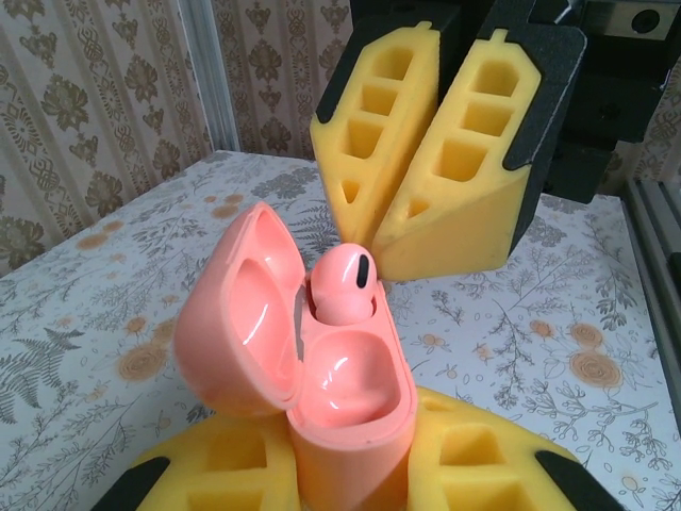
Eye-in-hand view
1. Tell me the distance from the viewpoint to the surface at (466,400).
33.1 centimetres or so.
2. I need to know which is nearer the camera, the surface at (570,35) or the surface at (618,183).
The surface at (570,35).
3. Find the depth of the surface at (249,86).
Its depth is about 78.4 centimetres.
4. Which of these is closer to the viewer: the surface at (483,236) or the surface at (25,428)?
Pretty sure it's the surface at (483,236).
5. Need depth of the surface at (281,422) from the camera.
It's roughly 7.1 centimetres from the lens.
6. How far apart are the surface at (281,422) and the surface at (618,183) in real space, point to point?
Best guess: 72.8 centimetres.
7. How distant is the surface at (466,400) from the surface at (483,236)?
Estimated: 26.9 centimetres.
